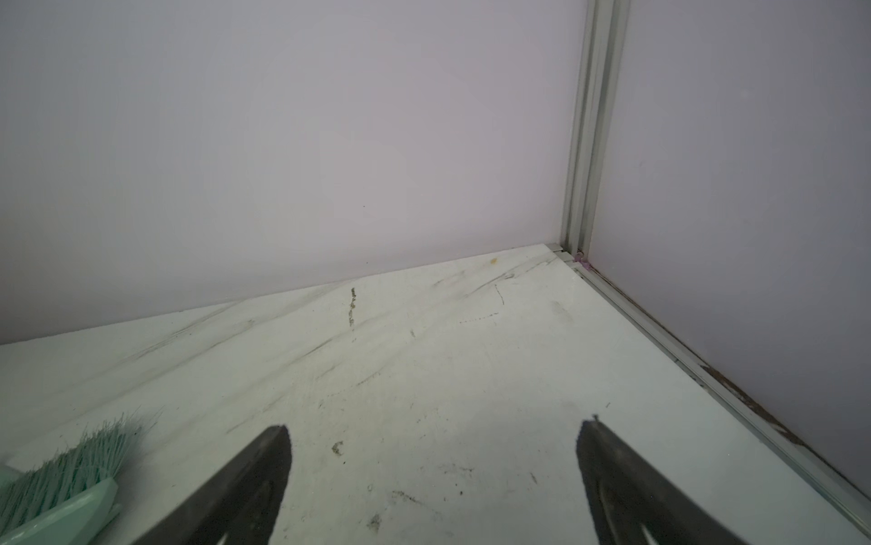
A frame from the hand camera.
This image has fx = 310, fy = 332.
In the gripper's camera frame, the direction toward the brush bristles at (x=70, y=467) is down.
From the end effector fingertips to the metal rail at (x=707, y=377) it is 11.4 in.
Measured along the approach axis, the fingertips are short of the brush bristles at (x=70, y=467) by 2.8 in.
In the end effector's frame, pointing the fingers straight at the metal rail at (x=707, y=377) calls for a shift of 9.3 in right and 4.3 in down.
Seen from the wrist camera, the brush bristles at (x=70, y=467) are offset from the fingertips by 9.8 in left.
